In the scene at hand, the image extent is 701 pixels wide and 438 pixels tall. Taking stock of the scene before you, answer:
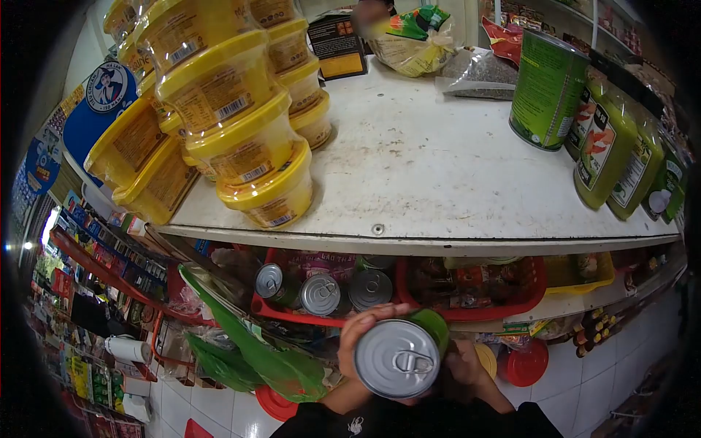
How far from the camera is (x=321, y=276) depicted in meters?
0.388

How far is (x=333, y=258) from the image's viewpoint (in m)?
0.534

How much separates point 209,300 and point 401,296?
0.367 metres

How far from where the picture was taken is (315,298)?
37.4cm

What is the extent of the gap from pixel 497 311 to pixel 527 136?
1.047 ft

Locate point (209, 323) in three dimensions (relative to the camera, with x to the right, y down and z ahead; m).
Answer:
(-0.519, 0.360, 0.599)

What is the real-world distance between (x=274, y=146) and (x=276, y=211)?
4.5cm

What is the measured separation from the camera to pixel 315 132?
0.675ft

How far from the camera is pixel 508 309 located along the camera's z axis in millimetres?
329

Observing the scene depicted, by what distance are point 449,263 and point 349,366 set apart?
0.289 metres

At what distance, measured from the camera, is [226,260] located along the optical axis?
16.84 inches

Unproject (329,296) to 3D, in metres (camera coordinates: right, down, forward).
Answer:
(-0.050, 0.131, 0.371)

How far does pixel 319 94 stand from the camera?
19.1 cm

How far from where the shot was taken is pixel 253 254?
0.474 meters

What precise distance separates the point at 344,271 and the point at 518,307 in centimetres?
37.2

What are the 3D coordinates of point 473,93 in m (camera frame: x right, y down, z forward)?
(0.141, -0.156, 0.220)

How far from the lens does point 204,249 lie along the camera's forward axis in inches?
20.06
